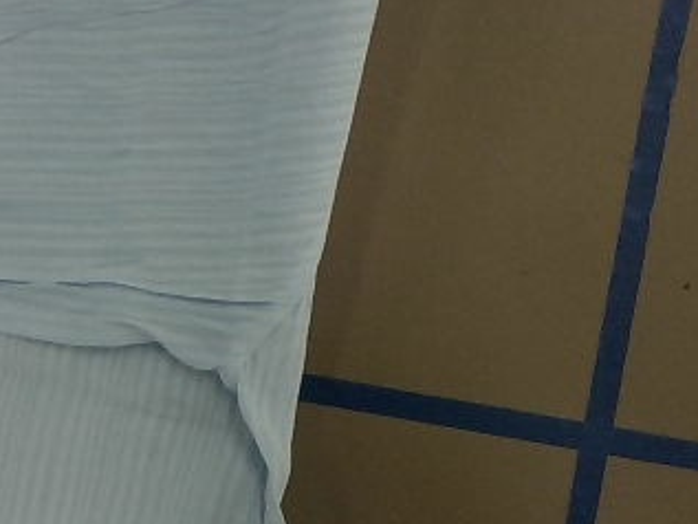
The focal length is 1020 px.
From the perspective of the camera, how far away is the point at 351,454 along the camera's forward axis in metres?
0.353

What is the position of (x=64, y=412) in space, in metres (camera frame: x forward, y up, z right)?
(0.354, -0.052, -0.098)

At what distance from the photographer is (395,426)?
352mm

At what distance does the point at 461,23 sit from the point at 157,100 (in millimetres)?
107

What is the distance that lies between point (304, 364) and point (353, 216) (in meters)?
0.053

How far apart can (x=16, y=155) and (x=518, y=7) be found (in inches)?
7.05

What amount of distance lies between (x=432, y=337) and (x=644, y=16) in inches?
5.15

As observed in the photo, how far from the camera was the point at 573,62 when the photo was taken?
34.3 centimetres

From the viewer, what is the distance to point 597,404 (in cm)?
34.9

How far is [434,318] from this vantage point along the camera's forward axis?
0.350 metres

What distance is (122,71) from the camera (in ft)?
1.137

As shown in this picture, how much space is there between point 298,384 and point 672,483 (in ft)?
0.432

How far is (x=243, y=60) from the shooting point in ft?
1.122

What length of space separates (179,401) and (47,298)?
57 millimetres

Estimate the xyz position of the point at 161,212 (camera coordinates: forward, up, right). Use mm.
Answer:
(345, 17, -63)

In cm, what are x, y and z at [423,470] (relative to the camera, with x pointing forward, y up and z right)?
(35.2, -7.1, 2.6)

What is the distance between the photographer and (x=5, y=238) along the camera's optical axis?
0.350 meters

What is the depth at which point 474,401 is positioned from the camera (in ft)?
1.150
